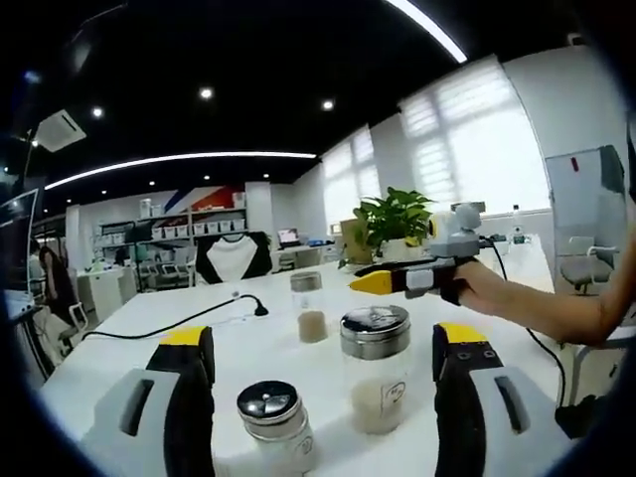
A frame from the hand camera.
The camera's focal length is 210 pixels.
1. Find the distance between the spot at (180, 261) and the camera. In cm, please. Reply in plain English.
The distance from the camera to the spot at (180, 261) is 378.8 cm.
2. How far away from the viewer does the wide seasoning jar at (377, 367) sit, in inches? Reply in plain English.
From the viewpoint of this photo, the wide seasoning jar at (377, 367) is 4.8 in away.
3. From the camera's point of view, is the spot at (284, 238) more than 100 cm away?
Yes.
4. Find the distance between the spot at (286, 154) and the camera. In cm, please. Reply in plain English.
The distance between the lens and the spot at (286, 154) is 380.9 cm.
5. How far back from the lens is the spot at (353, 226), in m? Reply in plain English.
Looking through the camera, the spot at (353, 226) is about 1.083 m away.
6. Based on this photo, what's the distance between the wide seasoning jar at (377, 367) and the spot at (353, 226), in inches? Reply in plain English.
The distance of the wide seasoning jar at (377, 367) from the spot at (353, 226) is about 38.5 in.
